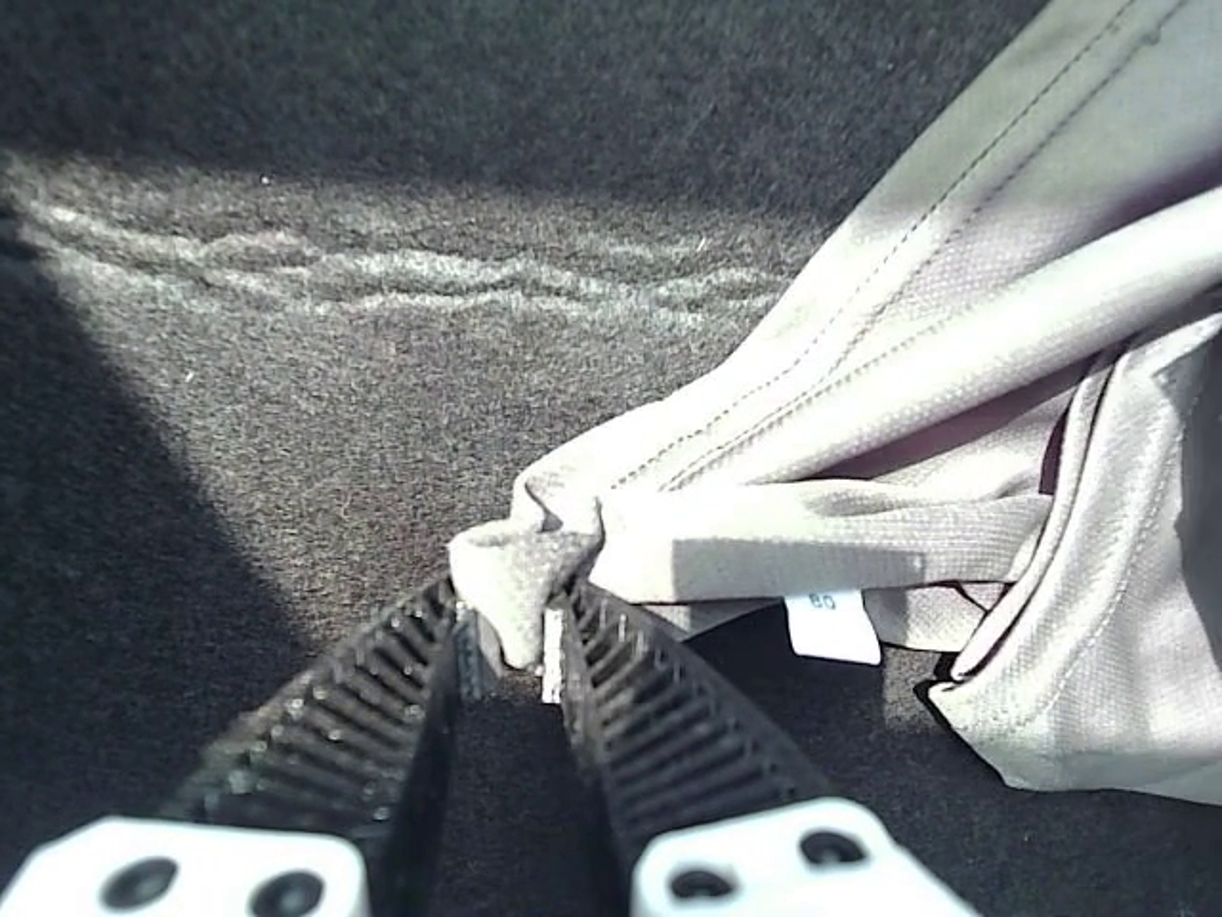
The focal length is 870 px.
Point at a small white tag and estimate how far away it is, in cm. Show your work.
Position in the image: (835, 627)
Edge pixels: (829, 592), (834, 659)
Size in the image = sqrt((834 - 829)^2 + (659 - 592)^2) = 67 px
Physical size: about 1.2 cm
Depth = focal length * physical size / size in the image = 870 * 1.2 / 67 = 15.6 cm
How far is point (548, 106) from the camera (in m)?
0.150
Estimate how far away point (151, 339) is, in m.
0.162
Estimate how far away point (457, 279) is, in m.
0.158
